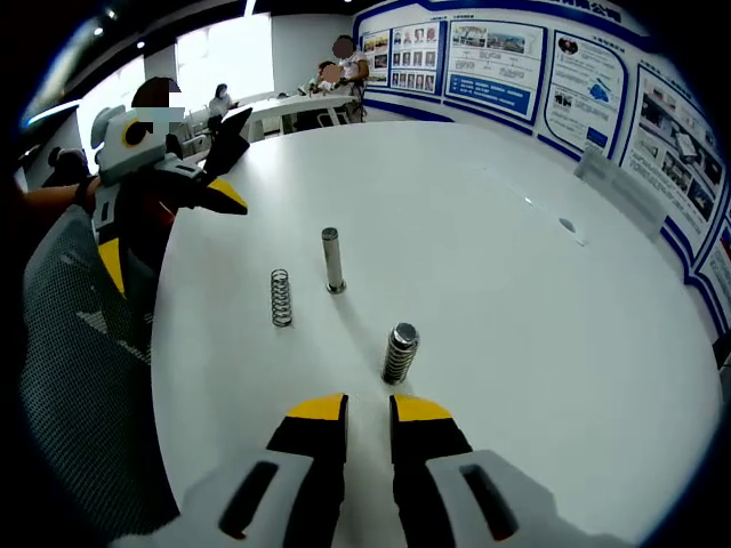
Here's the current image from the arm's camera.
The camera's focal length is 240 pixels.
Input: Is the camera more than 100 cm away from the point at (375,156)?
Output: No.
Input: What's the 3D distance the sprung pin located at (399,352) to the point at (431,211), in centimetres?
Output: 22.9 cm.
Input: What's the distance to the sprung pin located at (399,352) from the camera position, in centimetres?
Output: 11.4 cm.
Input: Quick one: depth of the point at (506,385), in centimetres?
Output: 14.7 cm.
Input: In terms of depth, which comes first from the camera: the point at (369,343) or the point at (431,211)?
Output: The point at (369,343).
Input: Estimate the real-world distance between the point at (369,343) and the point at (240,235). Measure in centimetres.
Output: 20.4 cm.
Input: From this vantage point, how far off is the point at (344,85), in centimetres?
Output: 182.4 cm.
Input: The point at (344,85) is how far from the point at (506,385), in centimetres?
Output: 267.9 cm.
